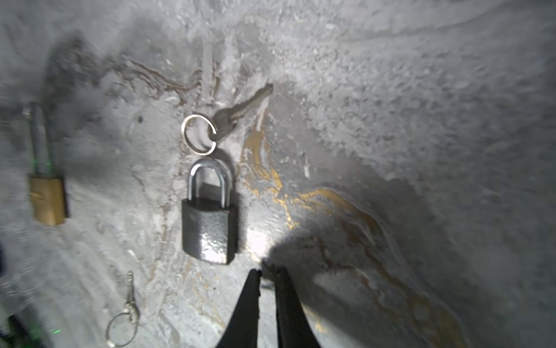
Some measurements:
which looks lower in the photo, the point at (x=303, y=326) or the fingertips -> the point at (x=303, y=326)
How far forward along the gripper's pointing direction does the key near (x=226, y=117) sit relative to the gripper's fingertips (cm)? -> 4.1 centimetres
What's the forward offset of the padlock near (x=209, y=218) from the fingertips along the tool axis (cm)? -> 1.7 centimetres
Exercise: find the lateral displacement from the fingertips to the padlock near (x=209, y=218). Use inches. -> 1.1 inches to the left
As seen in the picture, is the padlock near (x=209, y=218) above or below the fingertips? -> above
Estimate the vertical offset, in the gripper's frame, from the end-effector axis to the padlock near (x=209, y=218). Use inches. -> 0.9 inches up
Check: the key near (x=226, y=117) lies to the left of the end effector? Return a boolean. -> true
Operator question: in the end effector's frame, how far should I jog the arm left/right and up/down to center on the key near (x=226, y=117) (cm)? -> 2.0 centimetres to the left, 6.4 centimetres up
